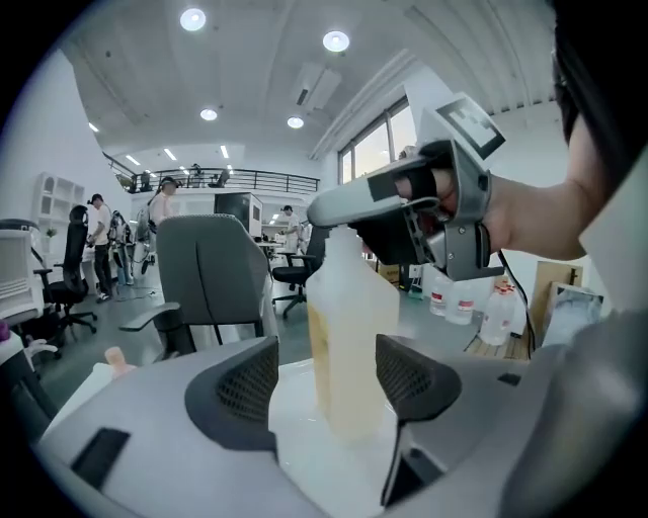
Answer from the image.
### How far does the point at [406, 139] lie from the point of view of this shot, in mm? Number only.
2755

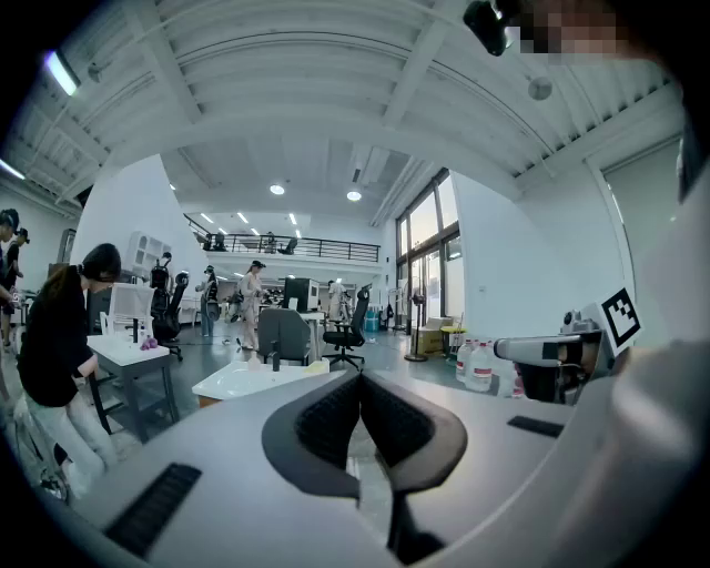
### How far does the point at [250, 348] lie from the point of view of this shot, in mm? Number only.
2567

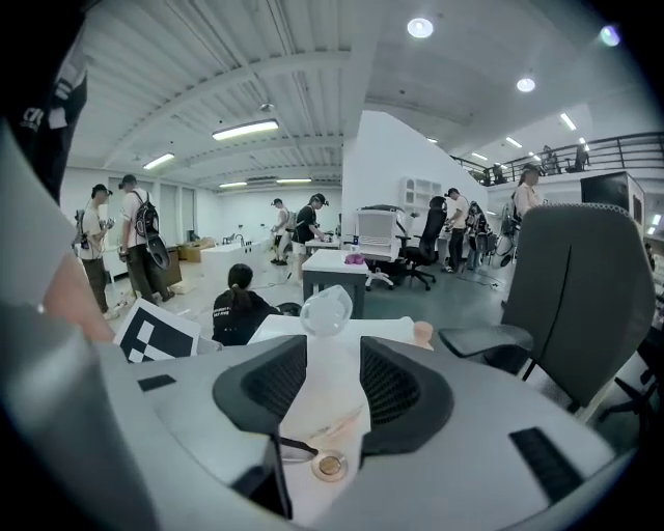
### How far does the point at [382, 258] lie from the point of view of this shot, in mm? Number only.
1684

